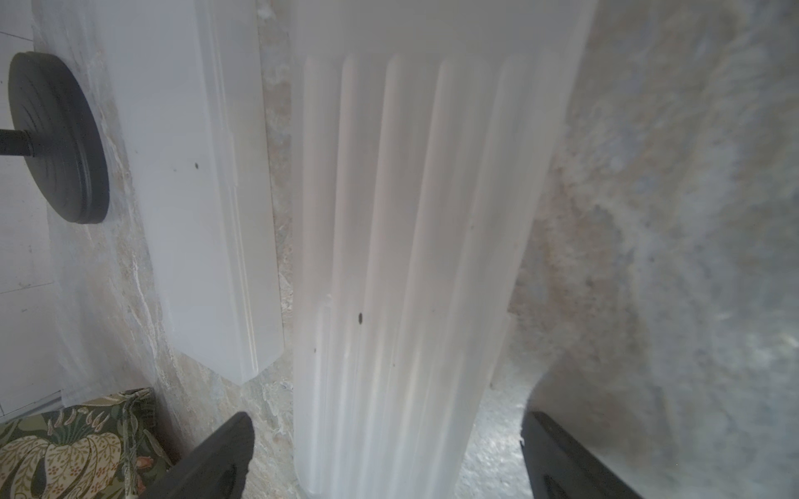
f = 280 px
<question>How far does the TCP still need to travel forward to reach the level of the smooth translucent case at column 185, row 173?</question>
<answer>2.8 in.</answer>
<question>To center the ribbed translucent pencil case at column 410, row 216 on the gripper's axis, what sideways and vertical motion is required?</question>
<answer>0.3 in right, 2.2 in up.</answer>
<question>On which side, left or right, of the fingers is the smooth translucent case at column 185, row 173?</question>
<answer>Left.</answer>
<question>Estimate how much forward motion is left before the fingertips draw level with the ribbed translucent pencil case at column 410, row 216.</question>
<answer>1.3 in.</answer>
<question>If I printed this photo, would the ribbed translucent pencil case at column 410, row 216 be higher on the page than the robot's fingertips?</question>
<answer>Yes.</answer>
